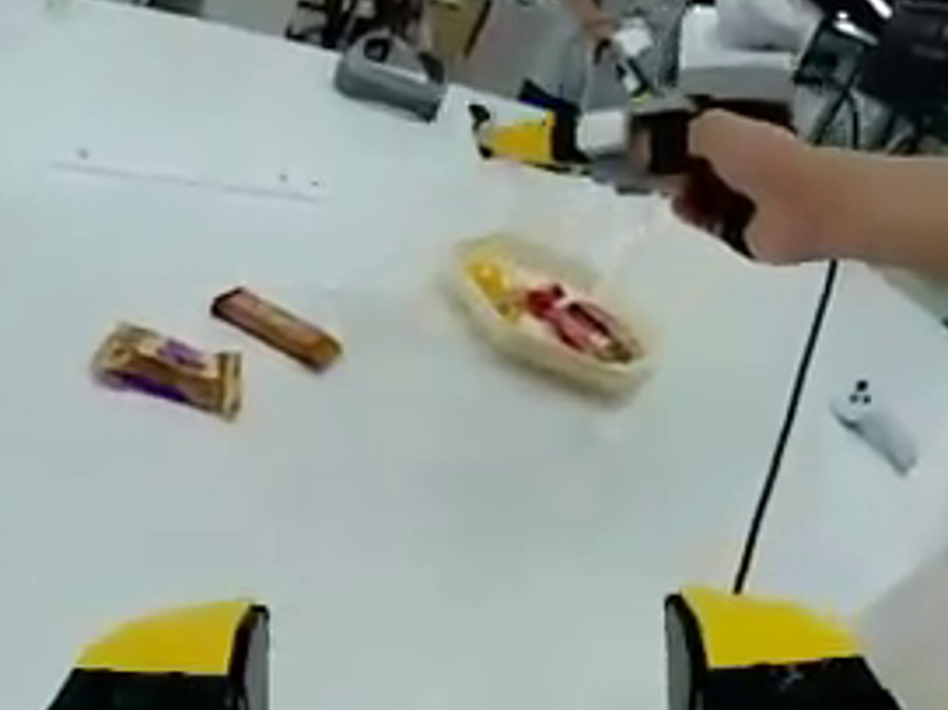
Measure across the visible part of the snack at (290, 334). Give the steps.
Physical span: about 8.4 cm
Opposite edges: (223, 298), (337, 360)
Span in the image = sqrt((337 - 223)^2 + (360 - 298)^2) = 130 px
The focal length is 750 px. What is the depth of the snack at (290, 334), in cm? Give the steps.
Depth = focal length * physical span / span in the image = 750 * 8.4 / 130 = 48.5 cm
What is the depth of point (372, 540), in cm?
35.8
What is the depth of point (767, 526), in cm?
51.1
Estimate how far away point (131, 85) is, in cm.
75.2
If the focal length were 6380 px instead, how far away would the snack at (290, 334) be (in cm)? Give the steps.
Depth = focal length * physical span / span in the image = 6380 * 8.4 / 130 = 412.2 cm
